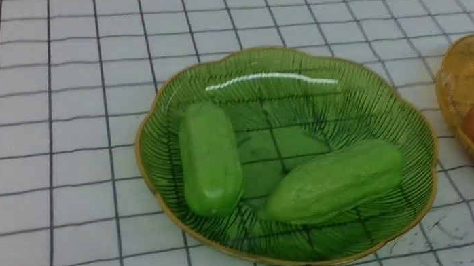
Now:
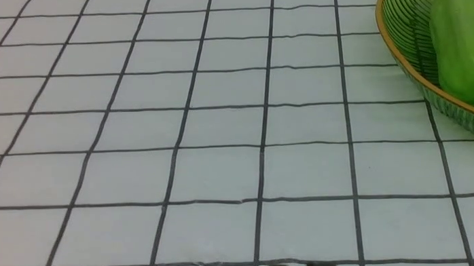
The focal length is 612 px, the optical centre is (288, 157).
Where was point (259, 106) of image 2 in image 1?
[46, 229]
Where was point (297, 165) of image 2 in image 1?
out of view
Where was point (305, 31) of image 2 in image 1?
[81, 145]
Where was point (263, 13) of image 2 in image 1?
[43, 128]
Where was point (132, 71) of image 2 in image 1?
out of view
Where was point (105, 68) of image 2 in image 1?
out of view
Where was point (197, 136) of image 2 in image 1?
out of view
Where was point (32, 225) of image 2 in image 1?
out of view
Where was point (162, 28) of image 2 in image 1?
out of view
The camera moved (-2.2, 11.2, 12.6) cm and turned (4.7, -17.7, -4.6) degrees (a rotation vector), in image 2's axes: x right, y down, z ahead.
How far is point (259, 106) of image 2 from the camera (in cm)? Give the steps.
Match in image 1: (46, 229)
Lens distortion: small
With the camera's turn undone = (46, 229) rotated by (-4.7, 17.7, 4.6) degrees = (238, 263)
Disparity in y = 263 - 106 = 157 px
Pixels from centre = 263 - 157 = 106 px
Depth = (focal length × move down - pixels from centre × move ahead) / disparity = (612 × 11.2 - 106 × 12.6) / 157 = (6854.4 - 1335.6) / 157 = 5518.8 / 157 = 35.2 cm
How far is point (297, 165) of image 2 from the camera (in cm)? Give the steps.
Match in image 1: out of view, so can't triangulate
Depth by eye ≈ 31.6 cm
